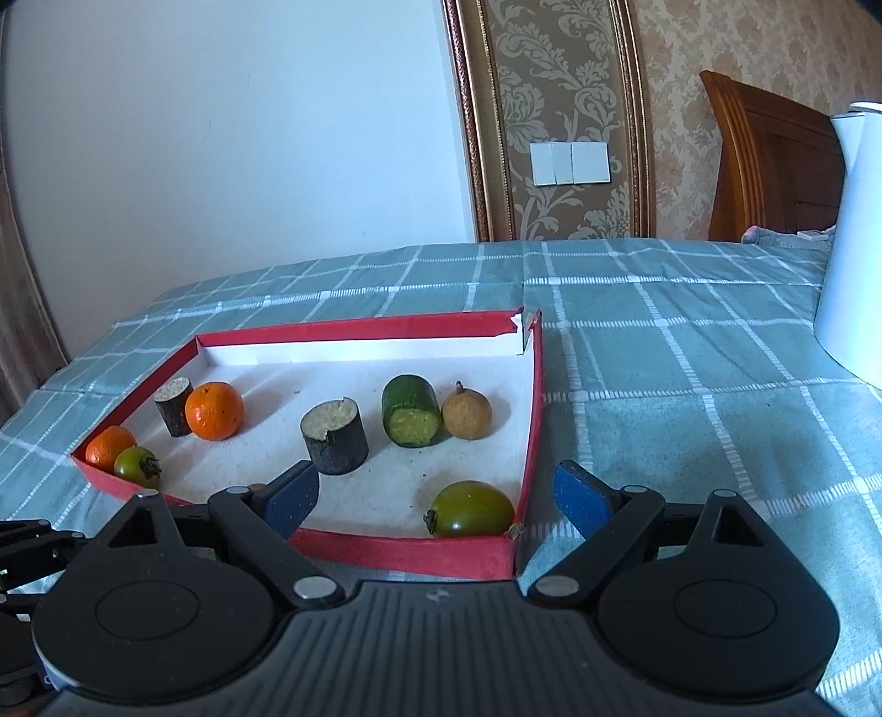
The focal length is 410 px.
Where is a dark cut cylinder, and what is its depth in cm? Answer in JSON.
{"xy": [332, 429], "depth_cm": 20.9}
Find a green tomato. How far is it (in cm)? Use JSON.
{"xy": [136, 464], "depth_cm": 20.7}
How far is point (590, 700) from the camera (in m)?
0.033
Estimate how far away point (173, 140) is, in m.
0.689
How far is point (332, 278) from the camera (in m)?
0.549
